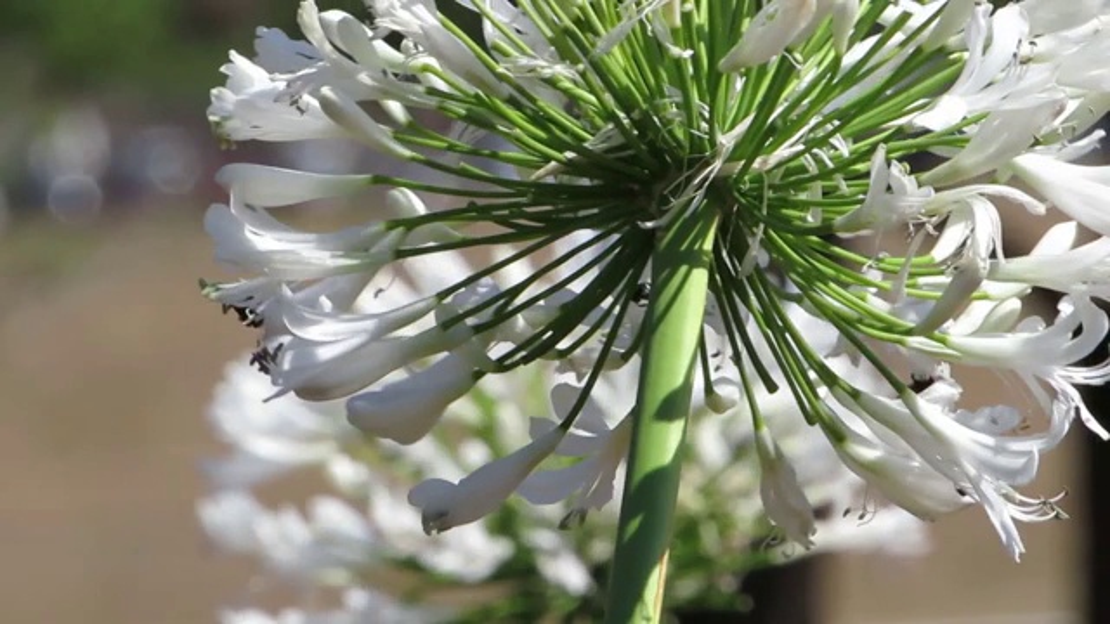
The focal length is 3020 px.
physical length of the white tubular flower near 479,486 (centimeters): 3.5
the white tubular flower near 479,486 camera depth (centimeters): 63.6
